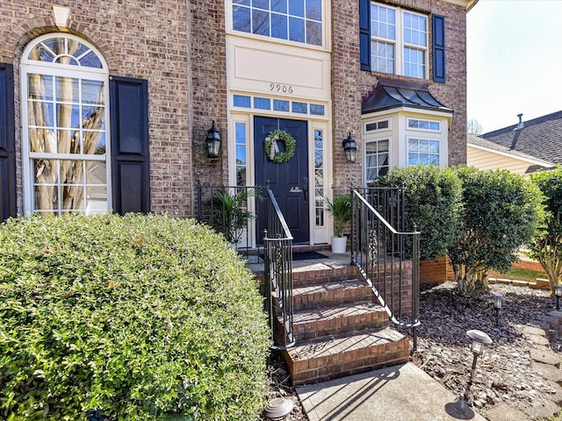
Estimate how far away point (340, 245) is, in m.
5.320
